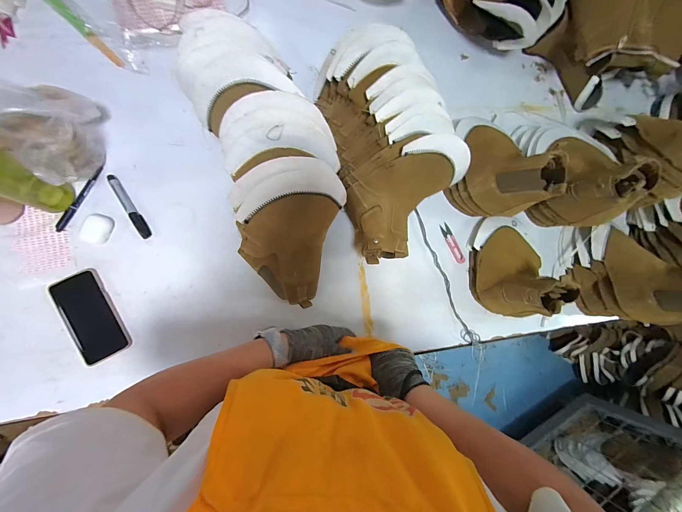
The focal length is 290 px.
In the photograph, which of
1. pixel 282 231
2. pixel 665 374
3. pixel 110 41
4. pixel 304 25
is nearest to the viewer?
pixel 282 231

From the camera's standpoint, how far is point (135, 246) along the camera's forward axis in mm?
572

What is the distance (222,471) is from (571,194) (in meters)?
0.726

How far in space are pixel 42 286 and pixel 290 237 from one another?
0.464m

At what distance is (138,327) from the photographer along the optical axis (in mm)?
553

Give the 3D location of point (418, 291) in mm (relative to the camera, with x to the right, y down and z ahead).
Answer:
(183, 84, 695)

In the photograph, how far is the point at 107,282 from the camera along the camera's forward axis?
55.9 centimetres

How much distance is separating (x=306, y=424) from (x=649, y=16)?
1023 millimetres

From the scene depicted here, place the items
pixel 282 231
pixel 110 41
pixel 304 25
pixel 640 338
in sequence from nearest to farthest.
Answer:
pixel 282 231
pixel 110 41
pixel 304 25
pixel 640 338

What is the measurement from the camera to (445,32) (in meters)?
0.793

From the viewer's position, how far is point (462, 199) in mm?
675

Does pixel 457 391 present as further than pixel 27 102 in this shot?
Yes

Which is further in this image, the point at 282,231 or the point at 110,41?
the point at 110,41

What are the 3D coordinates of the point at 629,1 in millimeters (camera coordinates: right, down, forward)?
(613, -540, 626)

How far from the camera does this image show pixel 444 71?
0.791 metres

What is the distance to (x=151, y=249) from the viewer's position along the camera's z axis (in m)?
0.579

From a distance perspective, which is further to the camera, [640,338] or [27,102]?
[640,338]

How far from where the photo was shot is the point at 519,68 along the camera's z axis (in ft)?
2.695

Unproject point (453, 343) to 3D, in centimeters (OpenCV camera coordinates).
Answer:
(26.3, 20.6, 68.9)

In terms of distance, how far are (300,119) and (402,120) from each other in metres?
0.209

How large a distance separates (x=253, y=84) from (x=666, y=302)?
0.986 m

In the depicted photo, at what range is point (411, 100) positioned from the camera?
1.730 feet

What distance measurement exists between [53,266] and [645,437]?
2117 mm
